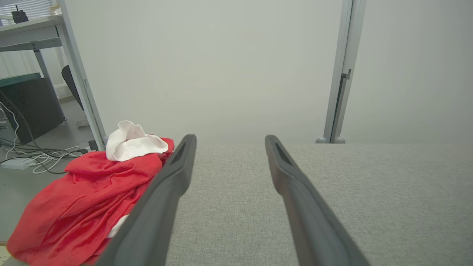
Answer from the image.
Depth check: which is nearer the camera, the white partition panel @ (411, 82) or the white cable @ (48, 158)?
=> the white partition panel
